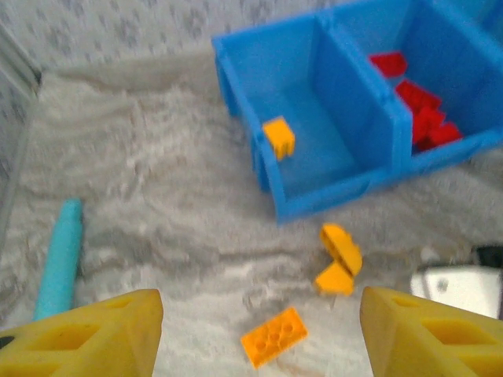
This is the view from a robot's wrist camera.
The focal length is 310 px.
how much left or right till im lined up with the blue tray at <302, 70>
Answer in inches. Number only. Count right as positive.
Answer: +2.6
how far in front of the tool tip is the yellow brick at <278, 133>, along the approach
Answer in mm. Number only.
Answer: 335
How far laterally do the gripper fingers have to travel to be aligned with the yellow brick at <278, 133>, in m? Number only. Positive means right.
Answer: +0.026
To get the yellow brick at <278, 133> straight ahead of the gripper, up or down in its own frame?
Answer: down
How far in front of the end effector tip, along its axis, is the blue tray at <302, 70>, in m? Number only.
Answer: 0.439
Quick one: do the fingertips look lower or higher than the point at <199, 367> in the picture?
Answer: higher
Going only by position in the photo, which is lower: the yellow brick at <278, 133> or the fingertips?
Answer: the fingertips
